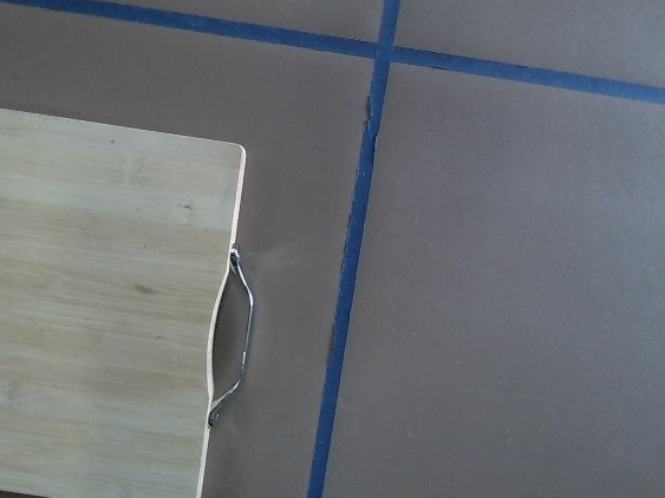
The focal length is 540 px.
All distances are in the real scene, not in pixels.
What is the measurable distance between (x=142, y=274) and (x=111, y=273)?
19 millimetres

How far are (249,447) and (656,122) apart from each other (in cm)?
34.3

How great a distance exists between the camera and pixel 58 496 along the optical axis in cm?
34.6

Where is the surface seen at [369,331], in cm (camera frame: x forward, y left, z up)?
(36.1, -2.4, -5.5)

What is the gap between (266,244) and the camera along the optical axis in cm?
35.7

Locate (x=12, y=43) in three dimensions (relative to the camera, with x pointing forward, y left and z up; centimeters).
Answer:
(35.1, 20.7, 13.3)

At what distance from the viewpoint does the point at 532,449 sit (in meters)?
0.365

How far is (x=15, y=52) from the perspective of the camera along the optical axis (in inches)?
13.81

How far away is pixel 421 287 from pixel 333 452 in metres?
0.125

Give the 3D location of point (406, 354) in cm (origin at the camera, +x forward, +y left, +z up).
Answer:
(36.2, -4.9, -7.0)

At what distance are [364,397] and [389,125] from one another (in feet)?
0.590

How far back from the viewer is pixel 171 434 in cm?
34.7

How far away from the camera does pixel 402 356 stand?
36.2cm

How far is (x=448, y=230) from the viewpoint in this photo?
1.180 feet

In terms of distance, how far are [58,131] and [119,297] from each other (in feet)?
0.363

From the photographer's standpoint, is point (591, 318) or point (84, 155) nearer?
point (84, 155)

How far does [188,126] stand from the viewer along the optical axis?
0.354m

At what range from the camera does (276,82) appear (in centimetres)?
35.4

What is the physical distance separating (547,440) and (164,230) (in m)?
0.287
